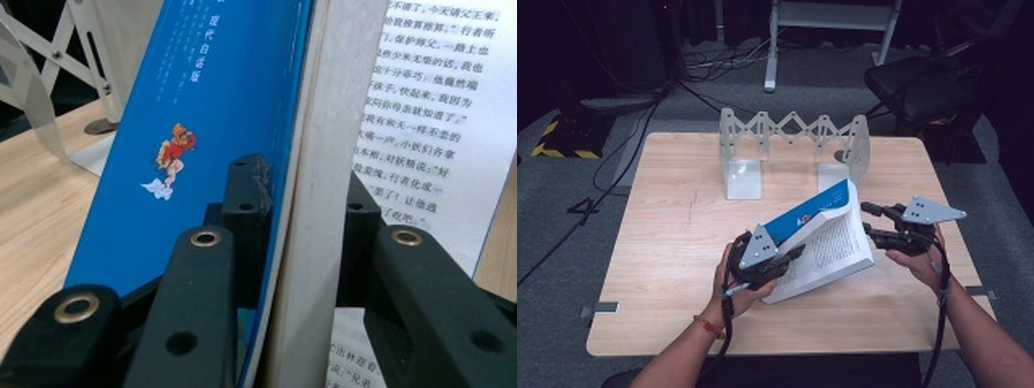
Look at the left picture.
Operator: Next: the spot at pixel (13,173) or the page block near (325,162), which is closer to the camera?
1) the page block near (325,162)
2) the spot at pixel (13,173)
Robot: 1
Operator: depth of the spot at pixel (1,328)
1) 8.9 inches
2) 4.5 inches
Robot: 1
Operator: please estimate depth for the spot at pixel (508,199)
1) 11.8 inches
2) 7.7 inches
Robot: 1
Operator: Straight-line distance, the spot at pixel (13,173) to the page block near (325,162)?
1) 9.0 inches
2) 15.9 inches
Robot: 2
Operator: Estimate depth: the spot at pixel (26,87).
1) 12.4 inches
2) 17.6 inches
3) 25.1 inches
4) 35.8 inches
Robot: 1
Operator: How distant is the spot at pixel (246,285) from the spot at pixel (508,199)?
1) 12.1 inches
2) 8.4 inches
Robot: 1
